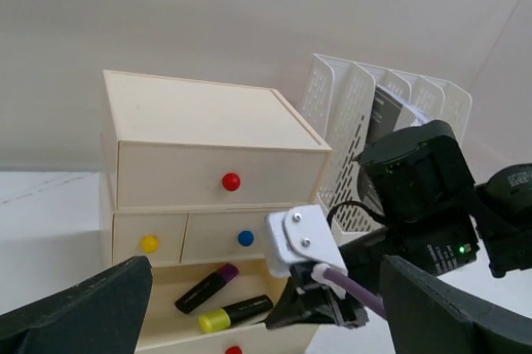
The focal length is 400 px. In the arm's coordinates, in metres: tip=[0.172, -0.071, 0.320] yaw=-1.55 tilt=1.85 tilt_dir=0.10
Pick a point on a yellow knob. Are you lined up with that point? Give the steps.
Yellow knob: at (150, 242)
Where the gripper would land if lowered vertically: below the picture
Offset right in the picture ≈ -0.083 m
Offset up in the picture ≈ 0.224 m
Picture right, in the arm's axes = (cos(yaw), sin(yaw)) = (cos(-1.55), sin(-1.55)) = (0.021, -1.000)
Picture up, in the arm's axes = (-sin(yaw), cos(yaw)) = (1.000, 0.021)
Move = offset right * picture right + offset up * picture up = -0.083 * (0.021, -1.000) + 0.224 * (1.000, 0.021) = (0.222, 0.088) m
Target = tip + move = (0.172, -0.071) + (0.222, 0.088) = (0.394, 0.017) m
Distance to move = sqrt(0.222^2 + 0.088^2) = 0.239 m
Lined up (within 0.02 m)? 0.239 >= 0.02, so no
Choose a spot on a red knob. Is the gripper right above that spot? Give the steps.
Red knob: at (230, 181)
Where the gripper would land if lowered vertically: below the picture
Offset right in the picture ≈ -0.015 m
Offset up in the picture ≈ 0.248 m
Picture right, in the arm's axes = (cos(yaw), sin(yaw)) = (cos(-1.55), sin(-1.55)) = (0.021, -1.000)
Picture up, in the arm's axes = (-sin(yaw), cos(yaw)) = (1.000, 0.021)
Move = offset right * picture right + offset up * picture up = -0.015 * (0.021, -1.000) + 0.248 * (1.000, 0.021) = (0.248, 0.020) m
Target = tip + move = (0.172, -0.071) + (0.248, 0.020) = (0.420, -0.051) m
Distance to move = sqrt(0.248^2 + 0.020^2) = 0.249 m
Lined up (within 0.02 m)? 0.249 >= 0.02, so no
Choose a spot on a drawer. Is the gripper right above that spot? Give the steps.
Drawer: at (221, 235)
Where the gripper would land if lowered vertically: below the picture
Offset right in the picture ≈ -0.012 m
Offset up in the picture ≈ 0.260 m
Picture right, in the arm's axes = (cos(yaw), sin(yaw)) = (cos(-1.55), sin(-1.55)) = (0.021, -1.000)
Picture up, in the arm's axes = (-sin(yaw), cos(yaw)) = (1.000, 0.021)
Move = offset right * picture right + offset up * picture up = -0.012 * (0.021, -1.000) + 0.260 * (1.000, 0.021) = (0.260, 0.017) m
Target = tip + move = (0.172, -0.071) + (0.260, 0.017) = (0.432, -0.054) m
Distance to move = sqrt(0.260^2 + 0.017^2) = 0.261 m
Lined up (within 0.02 m)? 0.261 >= 0.02, so no
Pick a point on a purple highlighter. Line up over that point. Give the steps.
Purple highlighter: at (224, 275)
Where the gripper would land if lowered vertically: below the picture
Offset right in the picture ≈ 0.005 m
Offset up in the picture ≈ 0.302 m
Picture right, in the arm's axes = (cos(yaw), sin(yaw)) = (cos(-1.55), sin(-1.55)) = (0.021, -1.000)
Picture up, in the arm's axes = (-sin(yaw), cos(yaw)) = (1.000, 0.021)
Move = offset right * picture right + offset up * picture up = 0.005 * (0.021, -1.000) + 0.302 * (1.000, 0.021) = (0.302, 0.001) m
Target = tip + move = (0.172, -0.071) + (0.302, 0.001) = (0.474, -0.070) m
Distance to move = sqrt(0.302^2 + 0.001^2) = 0.302 m
Already lined up (within 0.02 m)? 0.302 >= 0.02, so no
